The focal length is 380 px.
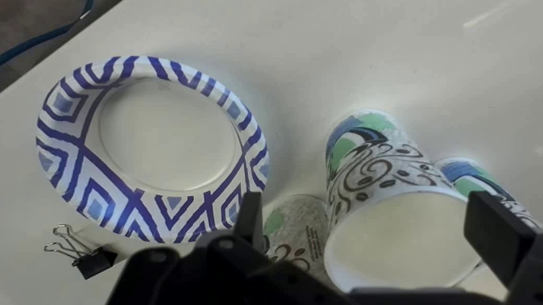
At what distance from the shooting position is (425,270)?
0.20 metres

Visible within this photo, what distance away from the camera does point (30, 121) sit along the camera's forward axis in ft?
0.94

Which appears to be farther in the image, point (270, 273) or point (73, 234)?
point (73, 234)

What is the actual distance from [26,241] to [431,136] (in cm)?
36.1

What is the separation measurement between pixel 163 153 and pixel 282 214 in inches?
4.14

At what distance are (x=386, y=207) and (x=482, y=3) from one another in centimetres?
15.8

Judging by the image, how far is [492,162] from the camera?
0.31 m

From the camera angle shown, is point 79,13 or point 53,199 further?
point 79,13

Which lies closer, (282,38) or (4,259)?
(282,38)

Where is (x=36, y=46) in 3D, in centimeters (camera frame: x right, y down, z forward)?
(-66.4, -30.0, 112.8)

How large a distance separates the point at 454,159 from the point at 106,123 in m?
0.27

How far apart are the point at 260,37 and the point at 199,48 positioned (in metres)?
0.04

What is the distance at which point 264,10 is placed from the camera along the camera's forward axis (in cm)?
24.2

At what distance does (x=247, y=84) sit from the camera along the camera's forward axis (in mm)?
269

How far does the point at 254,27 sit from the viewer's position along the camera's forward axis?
248 mm

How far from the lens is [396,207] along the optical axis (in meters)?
0.18

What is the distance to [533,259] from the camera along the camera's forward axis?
9.5cm

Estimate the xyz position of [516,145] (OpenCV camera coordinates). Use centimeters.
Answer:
(20.0, -0.6, 30.0)

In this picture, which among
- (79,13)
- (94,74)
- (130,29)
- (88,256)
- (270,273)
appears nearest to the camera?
(270,273)

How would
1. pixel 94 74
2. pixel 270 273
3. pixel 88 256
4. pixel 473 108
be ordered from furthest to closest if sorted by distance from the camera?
pixel 88 256, pixel 473 108, pixel 94 74, pixel 270 273

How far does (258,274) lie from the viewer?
0.09 m

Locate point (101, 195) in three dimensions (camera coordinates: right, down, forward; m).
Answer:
(-0.126, 0.032, 0.292)

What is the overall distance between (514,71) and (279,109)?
0.561 ft
